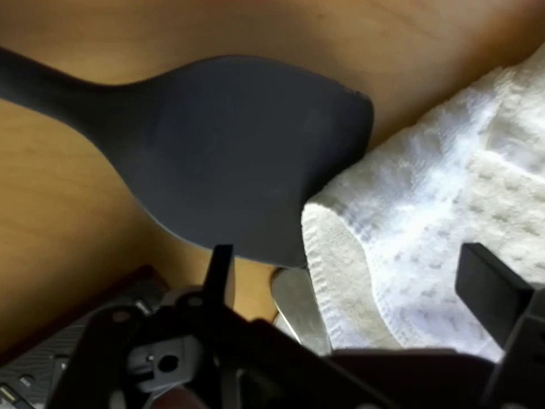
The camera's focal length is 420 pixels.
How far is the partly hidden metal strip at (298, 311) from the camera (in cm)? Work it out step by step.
Actual size ≈ 2.0 cm
Edges: (282, 317), (318, 306)
Apparent size = √((318 − 282)² + (317 − 306)²) = 38 px
Depth = focal length × actual size / apparent size = 420 × 2.0 / 38 = 22.1 cm
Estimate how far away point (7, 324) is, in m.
0.190
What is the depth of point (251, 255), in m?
0.195
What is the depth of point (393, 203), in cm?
18.1
